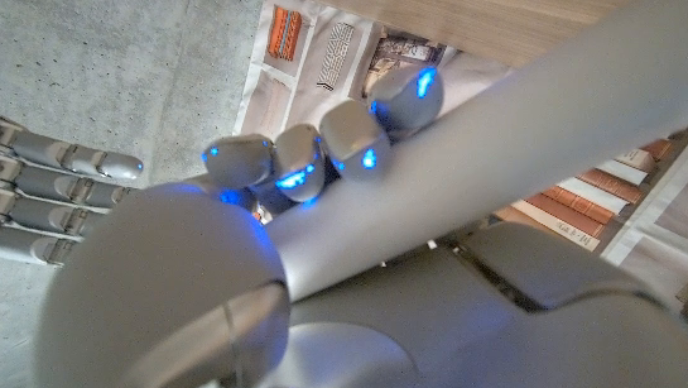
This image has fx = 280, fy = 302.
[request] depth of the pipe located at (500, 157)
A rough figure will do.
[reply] 3 in
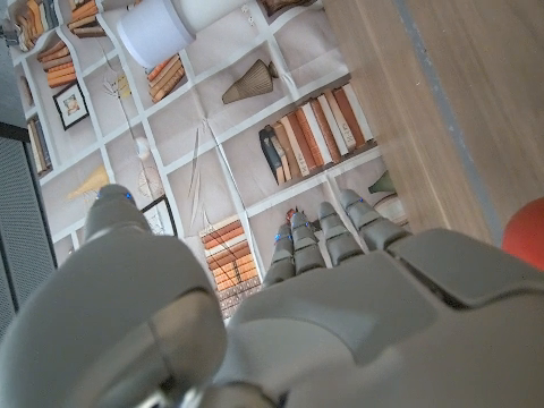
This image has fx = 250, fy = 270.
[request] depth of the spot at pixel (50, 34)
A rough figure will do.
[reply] 30 in
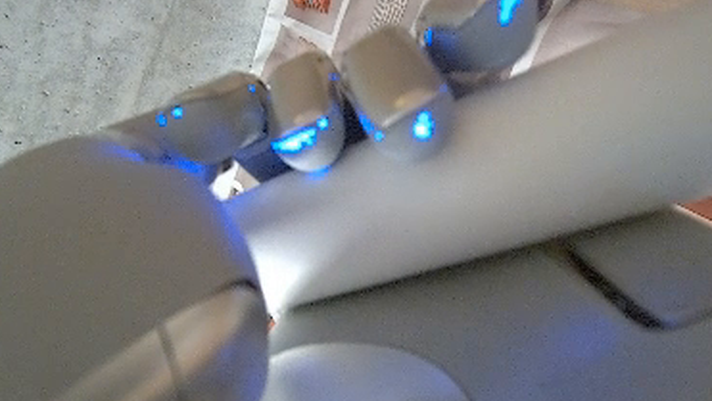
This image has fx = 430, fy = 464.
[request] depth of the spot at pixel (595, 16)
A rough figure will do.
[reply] 18 in
